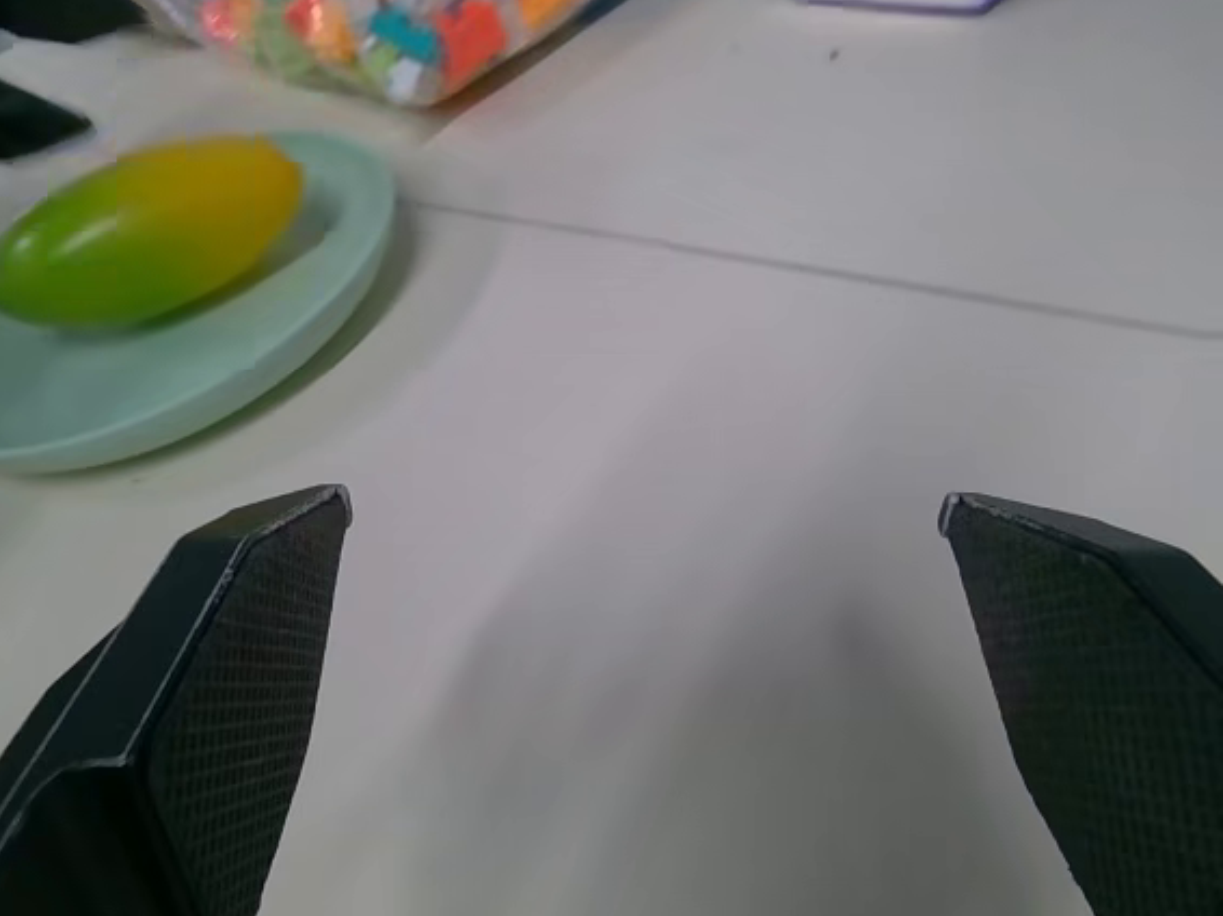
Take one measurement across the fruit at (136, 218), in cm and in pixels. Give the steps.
Real size ≈ 4.9 cm
Opposite edges: (113, 164), (176, 309)
Size in pixels = √((176 − 113)² + (309 − 164)²) = 158 px
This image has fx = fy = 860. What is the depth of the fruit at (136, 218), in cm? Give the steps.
Distance = focal length × real size / size in pixels = 860 × 4.9 / 158 = 26.7 cm
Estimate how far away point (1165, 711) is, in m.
0.066
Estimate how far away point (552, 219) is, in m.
0.306
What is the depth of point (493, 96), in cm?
38.1
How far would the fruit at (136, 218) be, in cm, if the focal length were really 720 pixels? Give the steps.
Distance = focal length × real size / size in pixels = 720 × 4.9 / 158 = 22.3 cm
